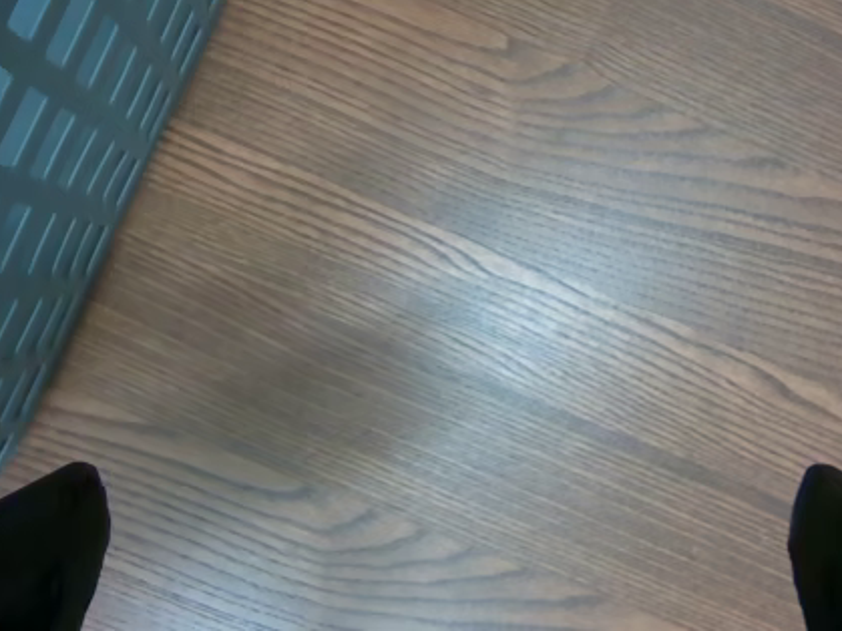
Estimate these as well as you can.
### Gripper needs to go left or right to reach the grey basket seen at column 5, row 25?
Left

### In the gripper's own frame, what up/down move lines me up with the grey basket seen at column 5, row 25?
Up 5.5 cm

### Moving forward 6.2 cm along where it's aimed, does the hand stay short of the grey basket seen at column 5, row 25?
Yes

